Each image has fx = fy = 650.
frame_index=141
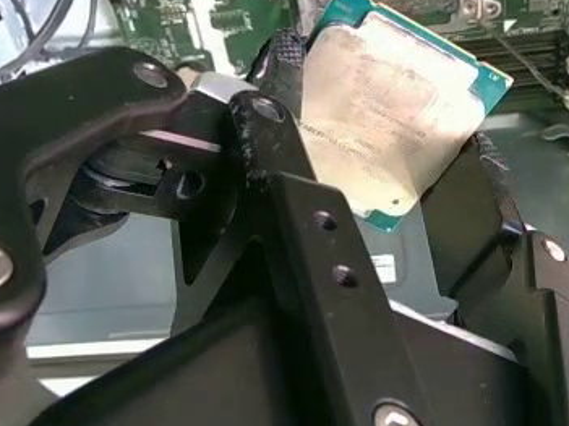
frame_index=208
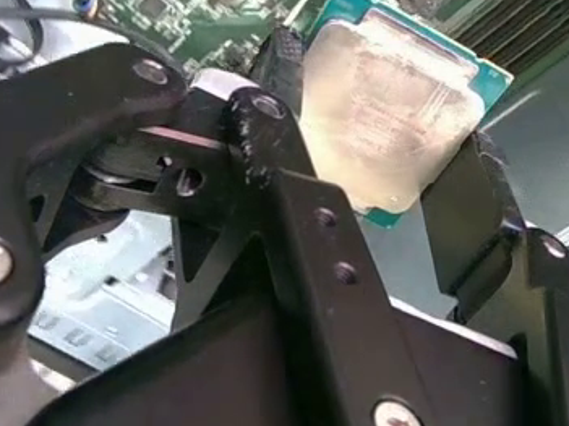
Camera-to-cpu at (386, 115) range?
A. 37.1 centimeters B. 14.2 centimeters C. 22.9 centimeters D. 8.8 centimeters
B

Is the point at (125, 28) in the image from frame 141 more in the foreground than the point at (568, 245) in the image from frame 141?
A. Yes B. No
B

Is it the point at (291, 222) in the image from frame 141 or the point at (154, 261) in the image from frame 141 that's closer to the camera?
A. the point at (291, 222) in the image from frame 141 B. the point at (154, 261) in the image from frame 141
A

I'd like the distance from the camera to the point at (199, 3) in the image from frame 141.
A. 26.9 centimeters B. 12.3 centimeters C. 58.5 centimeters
A

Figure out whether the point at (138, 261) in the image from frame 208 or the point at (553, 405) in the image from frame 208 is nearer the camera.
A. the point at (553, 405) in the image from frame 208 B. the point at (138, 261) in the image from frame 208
A

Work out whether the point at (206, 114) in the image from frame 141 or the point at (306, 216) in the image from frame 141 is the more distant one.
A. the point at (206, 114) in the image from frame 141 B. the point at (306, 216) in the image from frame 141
A

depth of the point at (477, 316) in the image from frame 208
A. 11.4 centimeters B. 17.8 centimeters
A

